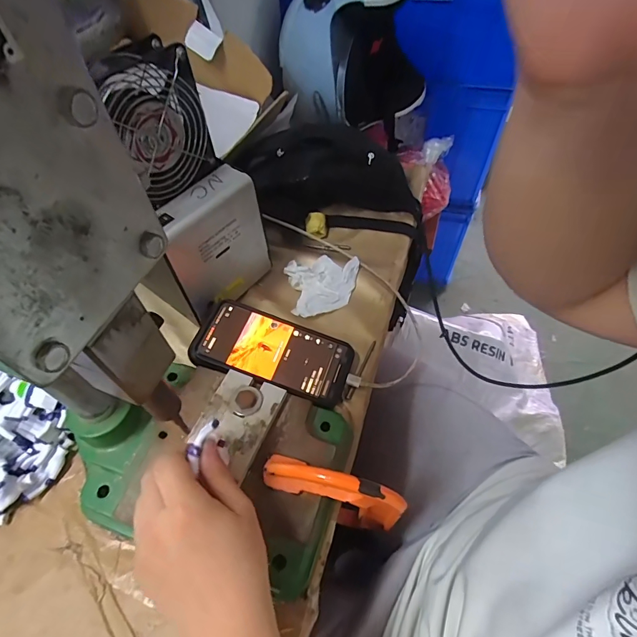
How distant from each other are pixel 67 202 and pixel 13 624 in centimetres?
38.5

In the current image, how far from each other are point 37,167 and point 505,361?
1.112m

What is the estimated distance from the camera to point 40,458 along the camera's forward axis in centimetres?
38.4

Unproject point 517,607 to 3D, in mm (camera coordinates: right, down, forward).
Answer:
(142, 207, 286)

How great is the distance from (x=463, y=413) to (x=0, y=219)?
52.8 cm

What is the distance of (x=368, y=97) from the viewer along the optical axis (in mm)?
744

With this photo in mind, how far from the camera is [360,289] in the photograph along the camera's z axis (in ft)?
1.659

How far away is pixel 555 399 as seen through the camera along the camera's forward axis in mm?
1173

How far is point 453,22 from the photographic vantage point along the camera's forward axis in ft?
2.925

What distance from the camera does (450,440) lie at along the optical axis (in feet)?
1.663

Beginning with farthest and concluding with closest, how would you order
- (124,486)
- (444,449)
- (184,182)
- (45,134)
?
1. (444,449)
2. (184,182)
3. (124,486)
4. (45,134)

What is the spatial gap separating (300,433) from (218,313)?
0.544ft

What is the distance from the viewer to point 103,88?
322 millimetres

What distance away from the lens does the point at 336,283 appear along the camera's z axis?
0.506 meters

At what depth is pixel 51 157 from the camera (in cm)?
11.5

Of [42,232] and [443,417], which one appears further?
[443,417]

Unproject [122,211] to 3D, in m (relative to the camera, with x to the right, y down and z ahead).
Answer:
(-0.071, -0.039, 0.145)

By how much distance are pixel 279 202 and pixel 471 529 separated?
0.440m

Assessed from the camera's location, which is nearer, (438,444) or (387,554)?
(387,554)

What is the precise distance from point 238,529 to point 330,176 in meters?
0.442

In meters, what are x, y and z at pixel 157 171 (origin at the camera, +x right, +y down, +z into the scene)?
(-0.154, -0.141, 0.382)

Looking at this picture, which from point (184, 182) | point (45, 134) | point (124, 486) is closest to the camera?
point (45, 134)

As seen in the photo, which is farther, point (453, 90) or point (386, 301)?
point (453, 90)
